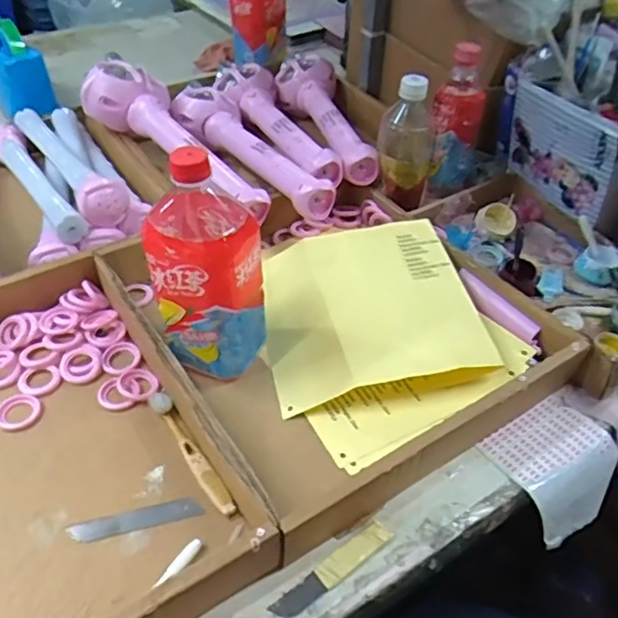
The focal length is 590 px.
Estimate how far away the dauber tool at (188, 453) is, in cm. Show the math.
Edge pixels: (154, 393), (231, 516)
Real size across the line of sight ≈ 12.3 cm
Size in pixels = √((231 - 154)² + (516 - 393)²) = 145 px
Depth = focal length × real size / size in pixels = 590 × 12.3 / 145 = 50.0 cm
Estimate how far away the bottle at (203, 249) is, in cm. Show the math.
Edge pixels: (195, 146), (213, 378)
Real size across the line of sight ≈ 20.6 cm
Size in pixels = √((213 - 195)² + (378 - 146)²) = 233 px
Depth = focal length × real size / size in pixels = 590 × 20.6 / 233 = 52.2 cm
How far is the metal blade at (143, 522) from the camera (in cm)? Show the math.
Edge pixels: (69, 536), (199, 504)
Real size across the line of sight ≈ 10.6 cm
Size in pixels = √((199 - 69)² + (536 - 504)²) = 134 px
Depth = focal length × real size / size in pixels = 590 × 10.6 / 134 = 46.7 cm
